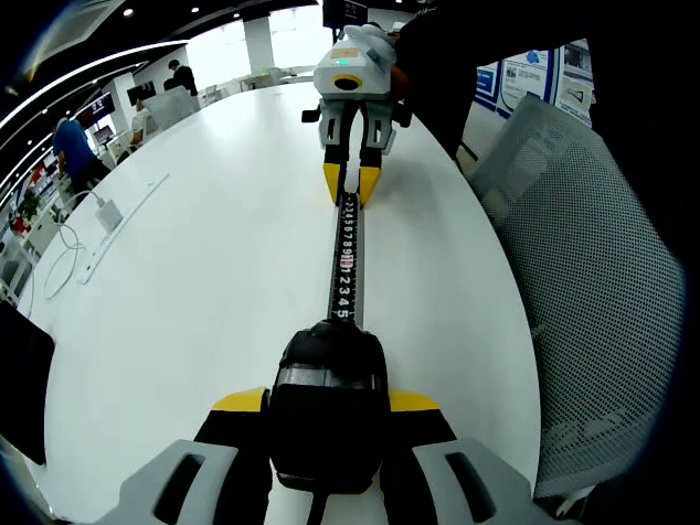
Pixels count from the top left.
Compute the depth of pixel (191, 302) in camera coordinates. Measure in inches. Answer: Its depth is about 7.2 inches.
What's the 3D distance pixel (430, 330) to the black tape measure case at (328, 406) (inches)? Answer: They're about 5.0 inches apart.
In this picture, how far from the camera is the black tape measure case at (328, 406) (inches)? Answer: Estimated at 2.7 inches.
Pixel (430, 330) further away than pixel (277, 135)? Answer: No.
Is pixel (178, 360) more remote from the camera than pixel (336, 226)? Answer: No.
